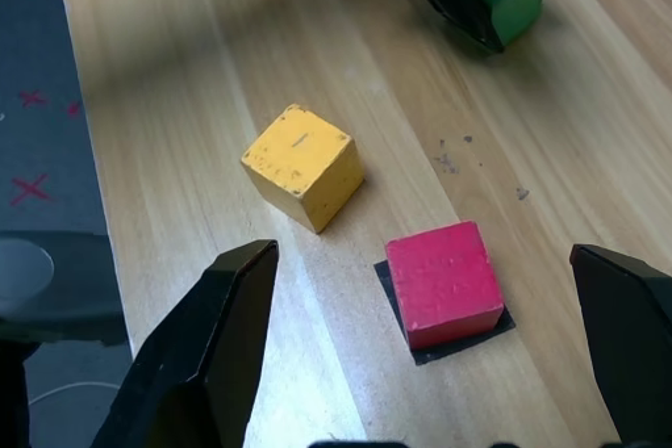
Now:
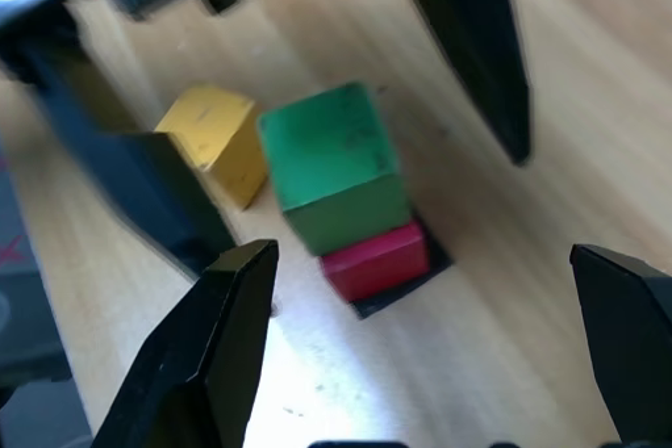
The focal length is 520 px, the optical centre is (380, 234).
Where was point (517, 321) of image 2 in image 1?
[568, 396]
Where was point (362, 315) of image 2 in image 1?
[420, 362]
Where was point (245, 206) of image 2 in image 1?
[319, 231]
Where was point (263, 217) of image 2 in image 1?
[334, 245]
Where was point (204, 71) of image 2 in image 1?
[295, 85]
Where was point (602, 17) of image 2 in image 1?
out of view
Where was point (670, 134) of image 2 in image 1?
out of view
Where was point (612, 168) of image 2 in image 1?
out of view
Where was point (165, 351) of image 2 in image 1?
on the gripper
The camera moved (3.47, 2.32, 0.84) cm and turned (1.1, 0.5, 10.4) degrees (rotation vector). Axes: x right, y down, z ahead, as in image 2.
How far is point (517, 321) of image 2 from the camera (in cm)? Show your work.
In image 1: (568, 396)
Lens distortion: small
Without the rotation = (568, 396) rotated by (-1.1, -0.5, -10.4) degrees = (591, 370)
Disparity in x = 591 - 517 = 74 px
Pixels from centre = 591 - 380 = 211 px
Depth = (focal length * move right - pixels from centre * move ahead) / disparity = (520 * 3.47 - 211 * 0.84) / 74 = (1804.4 - 177.24) / 74 = 1627.16 / 74 = 22.0 cm
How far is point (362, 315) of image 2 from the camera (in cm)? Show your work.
In image 1: (420, 362)
Lens distortion: small
Without the rotation = (420, 362) rotated by (-1.1, -0.5, -10.4) degrees = (439, 364)
Disparity in x = 439 - 362 = 77 px
Pixels from centre = 439 - 380 = 59 px
Depth = (focal length * move right - pixels from centre * move ahead) / disparity = (520 * 3.47 - 59 * 0.84) / 77 = (1804.4 - 49.56) / 77 = 1754.84 / 77 = 22.8 cm
